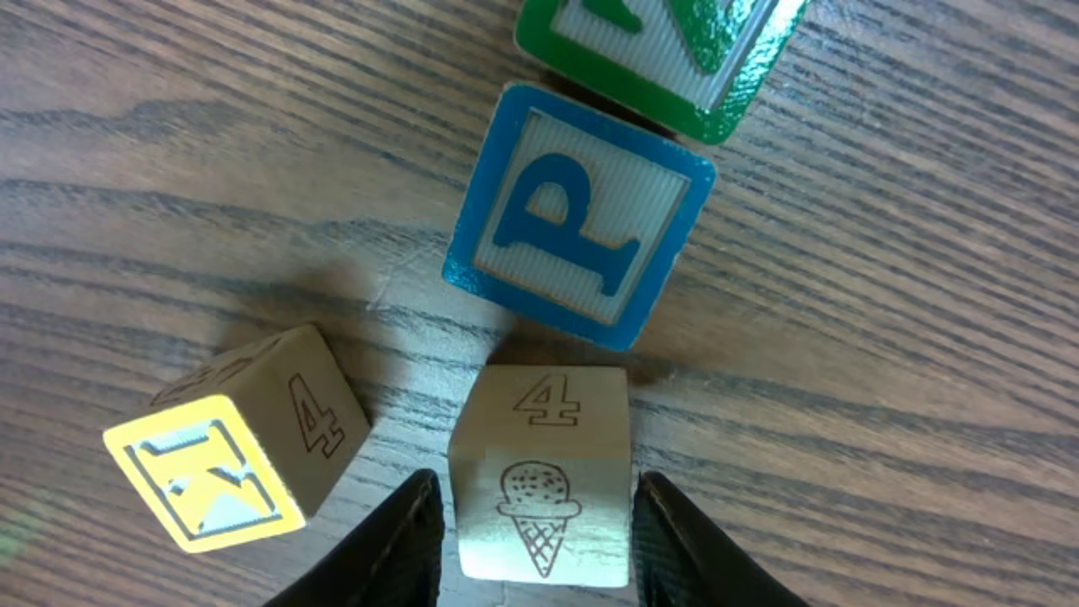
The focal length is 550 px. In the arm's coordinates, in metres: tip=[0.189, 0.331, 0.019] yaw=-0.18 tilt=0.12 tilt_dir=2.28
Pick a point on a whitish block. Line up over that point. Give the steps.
Whitish block: at (542, 435)
Going straight down, the gripper lands at: (533, 501)
Offset right in the image ≈ 0.002 m
Offset up in the image ≈ 0.014 m
Image right, in the arm's axes = (cos(yaw), sin(yaw)) = (cos(-0.18), sin(-0.18)) = (0.984, -0.179)
Image up, in the arm's axes = (-sin(yaw), cos(yaw)) = (0.179, 0.984)
Move = offset right * image right + offset up * image up = 0.002 * (0.984, -0.179) + 0.014 * (0.179, 0.984) = (0.004, 0.013) m
New position = tip + move = (0.189, 0.331) + (0.004, 0.013) = (0.193, 0.344) m
Distance to move = sqrt(0.004^2 + 0.013^2) = 0.014 m
Lined up to begin with (within 0.02 m)? 0.014 < 0.02, so yes
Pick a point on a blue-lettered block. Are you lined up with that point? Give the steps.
Blue-lettered block: at (585, 196)
Going straight down, the gripper lands at: (533, 501)
Offset right in the image ≈ 0.007 m
Offset up in the image ≈ 0.054 m
Image right, in the arm's axes = (cos(yaw), sin(yaw)) = (cos(-0.18), sin(-0.18)) = (0.984, -0.179)
Image up, in the arm's axes = (-sin(yaw), cos(yaw)) = (0.179, 0.984)
Move = offset right * image right + offset up * image up = 0.007 * (0.984, -0.179) + 0.054 * (0.179, 0.984) = (0.017, 0.052) m
New position = tip + move = (0.189, 0.331) + (0.017, 0.052) = (0.206, 0.383) m
Distance to move = sqrt(0.017^2 + 0.052^2) = 0.055 m
Lined up (within 0.02 m)? 0.055 >= 0.02, so no
